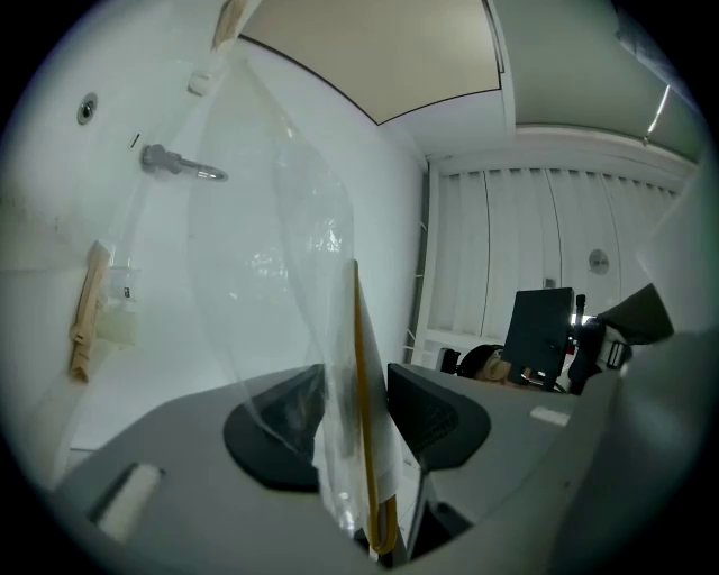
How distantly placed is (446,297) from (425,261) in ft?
1.367

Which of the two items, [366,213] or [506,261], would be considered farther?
[506,261]

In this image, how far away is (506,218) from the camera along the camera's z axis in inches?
50.29

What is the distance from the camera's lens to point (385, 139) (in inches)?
42.23

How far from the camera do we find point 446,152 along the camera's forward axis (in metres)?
1.452

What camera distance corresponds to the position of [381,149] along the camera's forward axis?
3.404 ft

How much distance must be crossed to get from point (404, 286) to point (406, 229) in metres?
0.505

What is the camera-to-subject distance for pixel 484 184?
4.594 ft

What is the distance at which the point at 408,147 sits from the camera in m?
1.342

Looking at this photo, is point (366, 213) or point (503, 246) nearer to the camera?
point (366, 213)

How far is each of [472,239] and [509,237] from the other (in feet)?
1.184

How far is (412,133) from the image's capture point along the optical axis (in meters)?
1.236

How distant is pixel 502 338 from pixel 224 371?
1897 mm

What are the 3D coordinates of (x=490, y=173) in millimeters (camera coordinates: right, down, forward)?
(1386, -1200, 1356)

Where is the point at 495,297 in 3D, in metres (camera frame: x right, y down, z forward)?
(1.222, 0.109, 1.297)

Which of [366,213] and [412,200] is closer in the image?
[366,213]

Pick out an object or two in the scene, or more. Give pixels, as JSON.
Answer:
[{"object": "plastic bag", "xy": [281, 258]}]

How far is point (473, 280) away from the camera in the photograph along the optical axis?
1.428 m
